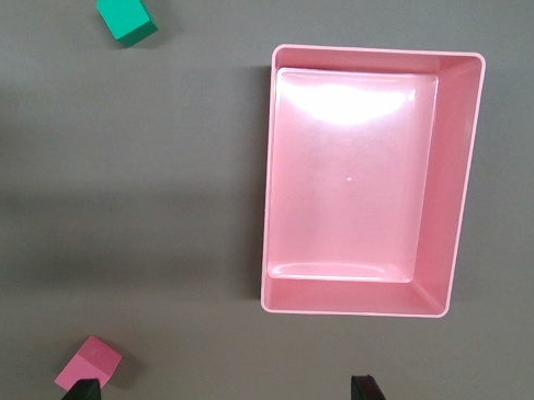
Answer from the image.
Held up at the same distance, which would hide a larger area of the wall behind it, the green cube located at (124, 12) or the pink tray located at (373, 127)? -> The pink tray
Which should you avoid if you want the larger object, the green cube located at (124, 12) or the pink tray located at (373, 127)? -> The green cube
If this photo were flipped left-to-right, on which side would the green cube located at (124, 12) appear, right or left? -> Right
